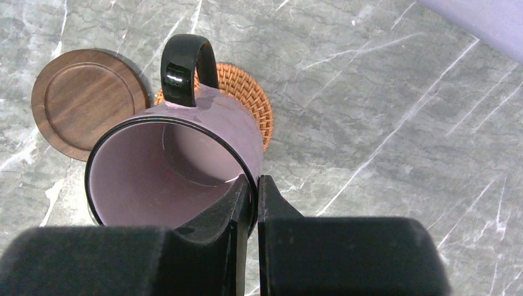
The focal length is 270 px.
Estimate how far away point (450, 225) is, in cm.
26.1
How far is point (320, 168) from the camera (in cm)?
24.3
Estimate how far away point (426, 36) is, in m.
0.235
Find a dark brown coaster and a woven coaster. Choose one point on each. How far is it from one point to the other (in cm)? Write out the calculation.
Dark brown coaster: pixel (89, 94), depth ≈ 21.3 cm
Woven coaster: pixel (240, 86), depth ≈ 22.2 cm
Offset across the image ≈ 12.1 cm
Depth offset = 22.2 − 21.3 = 0.9 cm
Straight-line distance = √(offset across the image² + depth offset²) = √(12.1² + 0.9²) = 12.1 cm
